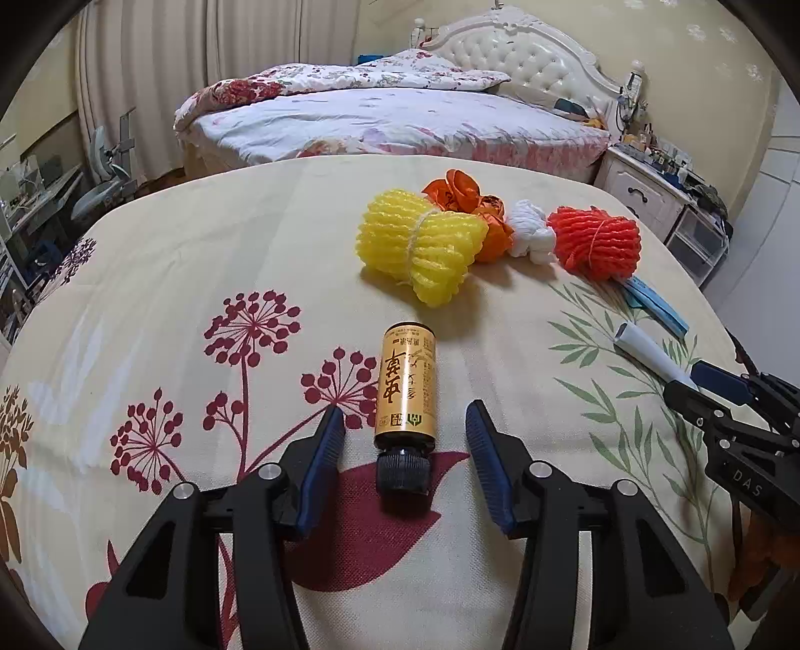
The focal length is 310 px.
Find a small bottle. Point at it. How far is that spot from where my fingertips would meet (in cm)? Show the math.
Where the fingertips would meet: at (403, 416), depth ≈ 13.1 cm
Small bottle: at (406, 382), depth ≈ 11.5 cm
Ahead = object depth - fingertip depth = 11.5 - 13.1 = -1.6 cm
Right of the fingertips ≈ 0.1 cm
Down from the fingertips ≈ -1.7 cm
Straight-line distance = sqrt(ahead^2 + right^2 + down^2) = sqrt((-1.6)^2 + 0.1^2 + (-1.7)^2) = 2.3 cm
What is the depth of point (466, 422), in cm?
12.4
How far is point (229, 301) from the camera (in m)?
0.161
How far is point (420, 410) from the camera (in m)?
0.109
